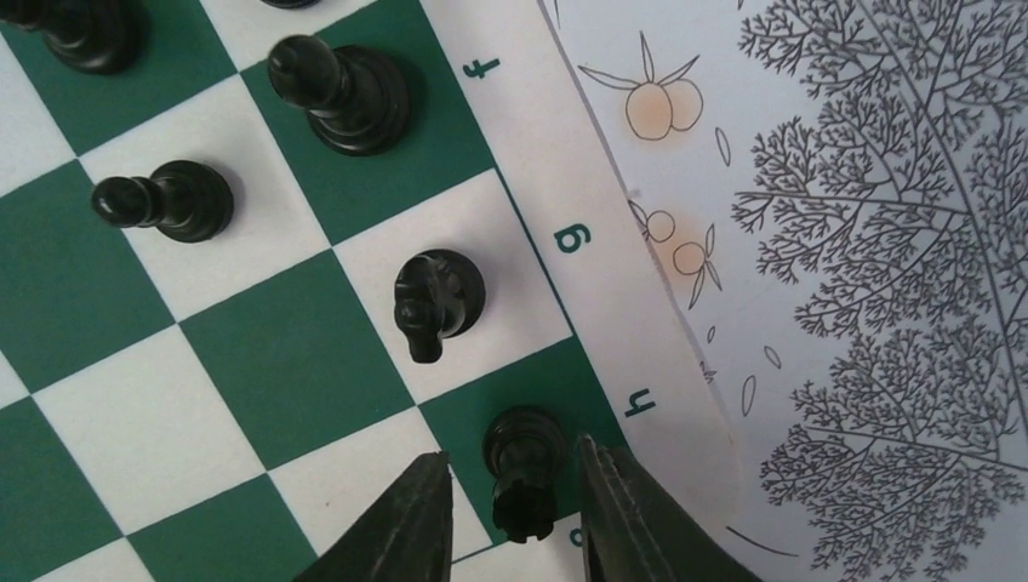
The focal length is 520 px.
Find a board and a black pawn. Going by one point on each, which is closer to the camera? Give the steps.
Board: at (223, 406), depth ≈ 11.1 cm
Black pawn: at (176, 200), depth ≈ 9.1 cm
Comparison: 9.1 < 11.1
Closer: black pawn
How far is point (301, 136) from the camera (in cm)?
10.2
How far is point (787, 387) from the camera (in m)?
0.112
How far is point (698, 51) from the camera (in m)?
0.100
